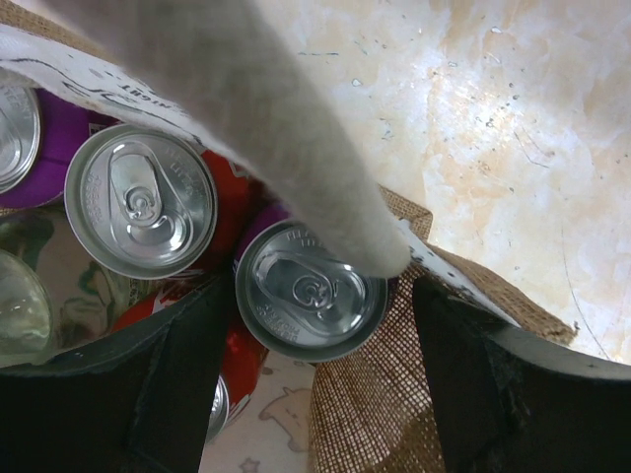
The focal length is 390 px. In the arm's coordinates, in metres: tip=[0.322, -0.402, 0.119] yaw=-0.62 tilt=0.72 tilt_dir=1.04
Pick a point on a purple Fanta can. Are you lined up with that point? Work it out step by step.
Purple Fanta can: pixel (44, 128)
Spot straight below the gripper: (322, 286)
Gap right in the picture ~ -0.093 m
Gap up in the picture ~ 0.059 m
Picture right, in the arm's axes = (cos(yaw), sin(yaw)) = (cos(-0.62), sin(-0.62)) = (0.814, -0.581)
Picture up, in the arm's axes = (-sin(yaw), cos(yaw)) = (0.581, 0.814)
Move = gap right * picture right + gap up * picture up = -0.093 * (0.814, -0.581) + 0.059 * (0.581, 0.814) = (-0.041, 0.102) m
Goal = tip + move = (0.322, -0.402) + (-0.041, 0.102) = (0.281, -0.300) m
Distance to move = sqrt((-0.041)**2 + 0.102**2) = 0.110 m
Lined up (within 0.02 m)? 0.110 >= 0.02, so no
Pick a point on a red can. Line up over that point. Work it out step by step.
Red can: pixel (244, 355)
Spot straight below the gripper: (322, 286)
Gap right in the picture ~ -0.029 m
Gap up in the picture ~ -0.025 m
Picture right, in the arm's axes = (cos(yaw), sin(yaw)) = (cos(-0.62), sin(-0.62)) = (0.814, -0.581)
Picture up, in the arm's axes = (-sin(yaw), cos(yaw)) = (0.581, 0.814)
Move = gap right * picture right + gap up * picture up = -0.029 * (0.814, -0.581) + (-0.025) * (0.581, 0.814) = (-0.038, -0.004) m
Goal = tip + move = (0.322, -0.402) + (-0.038, -0.004) = (0.284, -0.406) m
Distance to move = sqrt((-0.038)**2 + (-0.004)**2) = 0.038 m
Lined up to begin with (within 0.02 m)? 0.038 >= 0.02, so no
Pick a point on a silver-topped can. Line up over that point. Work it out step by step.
Silver-topped can: pixel (141, 192)
Spot straight below the gripper: (322, 286)
Gap right in the picture ~ -0.060 m
Gap up in the picture ~ 0.037 m
Picture right, in the arm's axes = (cos(yaw), sin(yaw)) = (cos(-0.62), sin(-0.62)) = (0.814, -0.581)
Picture up, in the arm's axes = (-sin(yaw), cos(yaw)) = (0.581, 0.814)
Move = gap right * picture right + gap up * picture up = -0.060 * (0.814, -0.581) + 0.037 * (0.581, 0.814) = (-0.027, 0.065) m
Goal = tip + move = (0.322, -0.402) + (-0.027, 0.065) = (0.295, -0.337) m
Distance to move = sqrt((-0.027)**2 + 0.065**2) = 0.070 m
Lined up to begin with (within 0.02 m)? 0.070 >= 0.02, so no
